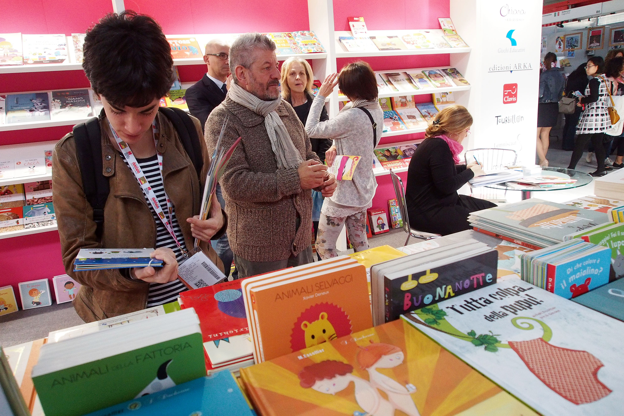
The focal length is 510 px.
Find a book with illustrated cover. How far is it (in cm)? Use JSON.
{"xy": [44, 48], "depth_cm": 294.3}
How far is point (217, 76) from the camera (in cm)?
287.9
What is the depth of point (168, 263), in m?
1.262
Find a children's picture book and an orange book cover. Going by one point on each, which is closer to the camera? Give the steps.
Children's picture book: pixel (114, 259), depth ≈ 118.7 cm
Orange book cover: pixel (311, 309), depth ≈ 97.9 cm
Depths: 97.9 < 118.7
Closer to the camera: orange book cover
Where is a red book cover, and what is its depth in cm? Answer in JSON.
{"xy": [218, 309], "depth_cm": 122.3}
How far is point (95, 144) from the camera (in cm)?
132.5
